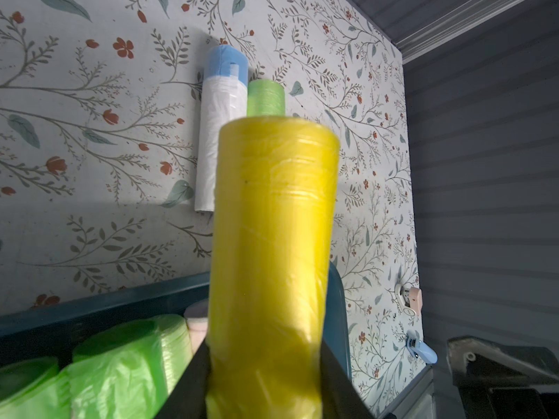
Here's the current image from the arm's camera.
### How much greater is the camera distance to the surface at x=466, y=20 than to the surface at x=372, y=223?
90 mm

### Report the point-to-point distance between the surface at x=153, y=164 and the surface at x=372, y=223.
386 mm

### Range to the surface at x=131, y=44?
194 mm

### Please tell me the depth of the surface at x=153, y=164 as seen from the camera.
200 mm

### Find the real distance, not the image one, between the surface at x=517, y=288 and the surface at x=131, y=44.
713 mm

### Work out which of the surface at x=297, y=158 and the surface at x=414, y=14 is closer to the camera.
the surface at x=297, y=158

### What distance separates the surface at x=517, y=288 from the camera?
493 mm

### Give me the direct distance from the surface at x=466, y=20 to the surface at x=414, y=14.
112 mm

